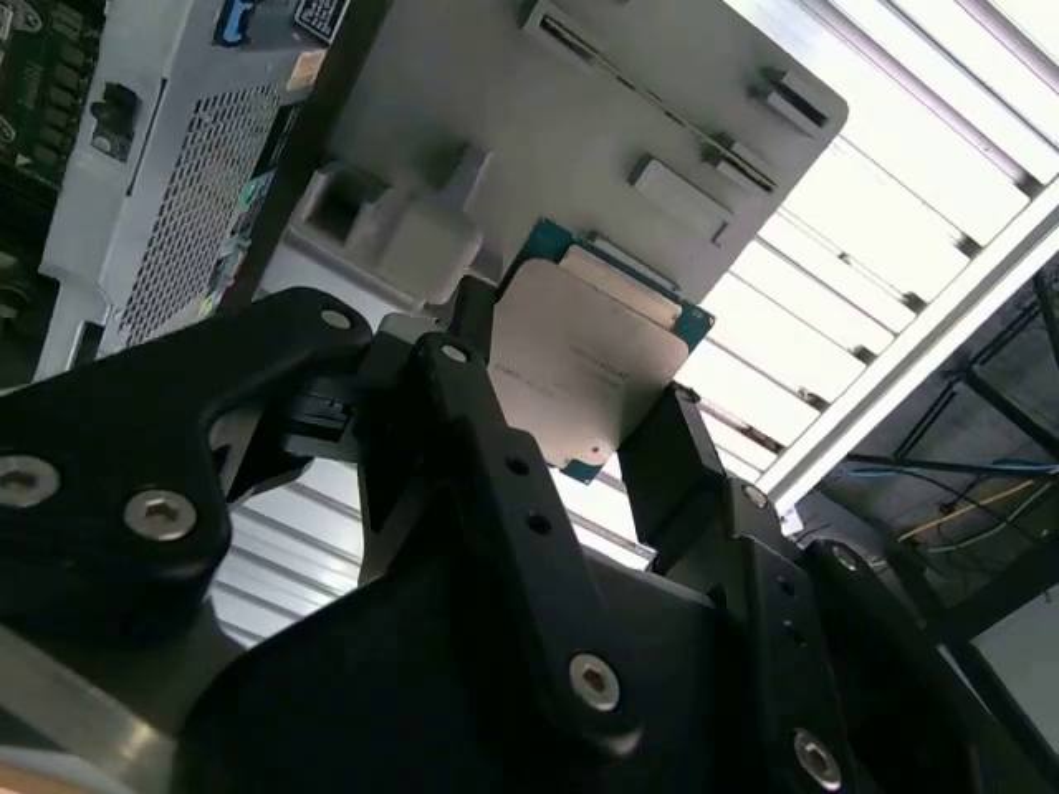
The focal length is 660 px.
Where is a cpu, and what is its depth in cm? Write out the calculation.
Position in the image: (588, 339)
Opposite edges: (498, 295), (650, 404)
Span in the image = sqrt((650 - 498)^2 + (404 - 295)^2) = 187 px
Real span ≈ 4.2 cm
Distance from the camera = focal length * real span / span in the image = 660 * 4.2 / 187 = 14.8 cm
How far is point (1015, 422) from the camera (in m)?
1.33
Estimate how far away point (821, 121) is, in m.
0.31
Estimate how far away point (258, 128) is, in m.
0.27
